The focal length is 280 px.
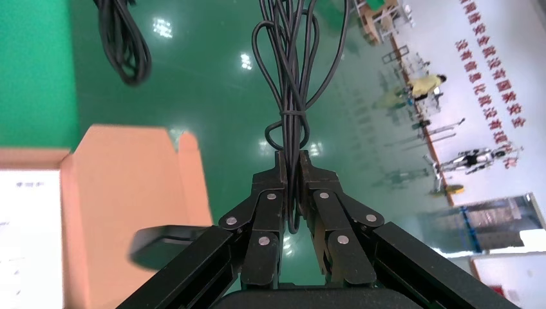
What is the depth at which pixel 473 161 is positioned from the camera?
152.08 inches

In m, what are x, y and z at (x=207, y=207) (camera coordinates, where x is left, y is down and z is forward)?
(0.127, 0.094, 0.527)

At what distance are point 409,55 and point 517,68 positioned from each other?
1.300 meters

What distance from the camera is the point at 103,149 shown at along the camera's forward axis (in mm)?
422

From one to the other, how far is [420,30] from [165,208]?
15.213ft

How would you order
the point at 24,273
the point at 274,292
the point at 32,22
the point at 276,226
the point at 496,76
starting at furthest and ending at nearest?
the point at 496,76 > the point at 32,22 > the point at 24,273 > the point at 276,226 > the point at 274,292

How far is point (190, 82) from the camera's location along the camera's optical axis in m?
0.732

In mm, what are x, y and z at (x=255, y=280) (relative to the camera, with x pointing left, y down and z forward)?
(5, 33, 75)

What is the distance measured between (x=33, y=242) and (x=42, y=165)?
0.359ft

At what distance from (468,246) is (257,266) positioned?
500.6cm

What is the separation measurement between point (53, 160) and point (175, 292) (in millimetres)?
449

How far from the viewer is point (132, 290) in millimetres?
418

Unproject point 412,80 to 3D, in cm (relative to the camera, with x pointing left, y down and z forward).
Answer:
(-204.4, -115.3, 415.1)

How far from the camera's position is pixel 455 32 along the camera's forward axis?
381.6 centimetres

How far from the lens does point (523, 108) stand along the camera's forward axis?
354.4 cm

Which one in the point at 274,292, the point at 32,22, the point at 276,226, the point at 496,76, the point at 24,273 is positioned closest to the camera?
the point at 274,292

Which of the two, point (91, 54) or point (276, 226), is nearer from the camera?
point (276, 226)

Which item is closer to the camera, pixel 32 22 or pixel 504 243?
pixel 32 22

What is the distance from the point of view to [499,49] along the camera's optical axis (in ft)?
11.821

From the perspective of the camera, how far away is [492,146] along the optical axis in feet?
12.262

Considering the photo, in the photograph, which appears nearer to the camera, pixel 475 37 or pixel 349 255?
pixel 349 255

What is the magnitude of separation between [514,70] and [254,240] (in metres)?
4.760

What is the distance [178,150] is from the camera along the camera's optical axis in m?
0.510
